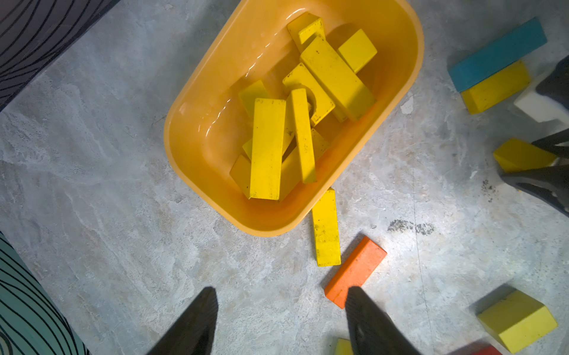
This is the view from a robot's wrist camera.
Reading the image line by line, starting at the top like a page of text, which of the blue block at [473, 65] or the short yellow brick at [324, 217] comes earlier?
A. the short yellow brick
B. the blue block
B. the blue block
Poking the orange bar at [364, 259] so it drifts toward the blue block at [473, 65]: right or left side, as the camera sees it?
A. left
B. right
A. left
A horizontal scan of the image sees the blue block at [473, 65] before the orange bar. At which edge, left or right, does the scan finish?
A. left
B. right
A. left
